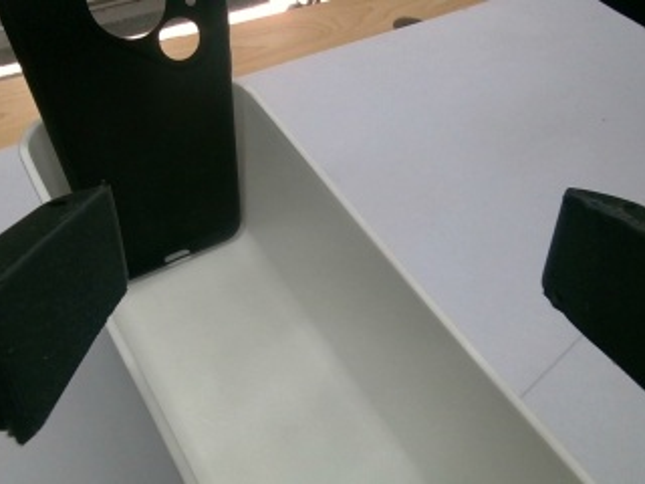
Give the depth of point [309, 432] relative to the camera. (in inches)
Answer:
8.1 inches
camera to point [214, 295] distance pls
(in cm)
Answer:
23.6 centimeters
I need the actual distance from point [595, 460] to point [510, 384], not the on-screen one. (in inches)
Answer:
2.1 inches
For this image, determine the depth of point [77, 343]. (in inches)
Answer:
2.9 inches
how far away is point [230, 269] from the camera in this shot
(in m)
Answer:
0.247 meters
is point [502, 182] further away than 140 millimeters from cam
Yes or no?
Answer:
yes
